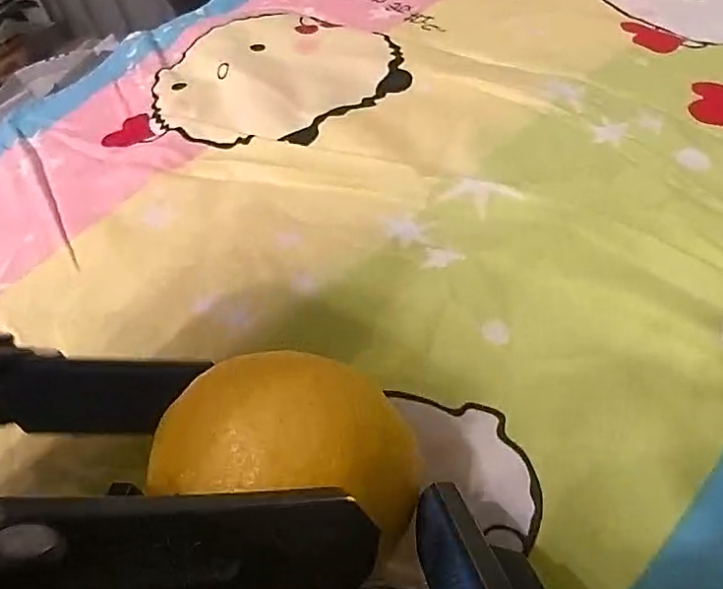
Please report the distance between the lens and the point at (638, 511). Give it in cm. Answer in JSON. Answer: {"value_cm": 12.2}
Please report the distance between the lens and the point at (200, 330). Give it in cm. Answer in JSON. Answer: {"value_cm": 19.1}
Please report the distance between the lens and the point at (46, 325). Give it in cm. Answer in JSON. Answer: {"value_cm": 21.0}
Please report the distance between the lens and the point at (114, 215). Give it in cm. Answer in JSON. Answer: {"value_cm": 25.2}
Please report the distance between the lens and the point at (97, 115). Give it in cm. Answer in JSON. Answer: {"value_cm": 32.6}
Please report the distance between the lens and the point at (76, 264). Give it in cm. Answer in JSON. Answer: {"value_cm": 23.3}
